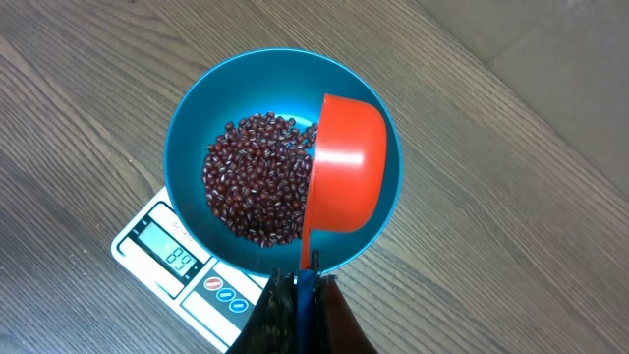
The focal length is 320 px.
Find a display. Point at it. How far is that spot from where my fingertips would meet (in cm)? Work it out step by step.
Where the fingertips would meet: pixel (311, 293), depth ≈ 9.5 cm
Display: pixel (153, 237), depth ≈ 27.5 cm
Ahead = object depth - fingertip depth = 27.5 - 9.5 = 18.0 cm
Right of the fingertips ≈ -13.7 cm
Down from the fingertips ≈ 1.8 cm
Total distance = sqrt(ahead^2 + right^2 + down^2) = sqrt(18.0^2 + (-13.7)^2 + 1.8^2) = 22.7 cm
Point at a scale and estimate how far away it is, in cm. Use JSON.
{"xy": [206, 290], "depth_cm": 27.3}
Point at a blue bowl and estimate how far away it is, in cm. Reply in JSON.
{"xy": [278, 80], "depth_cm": 26.7}
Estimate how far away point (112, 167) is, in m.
0.297
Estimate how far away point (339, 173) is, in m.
0.127
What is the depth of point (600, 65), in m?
0.322
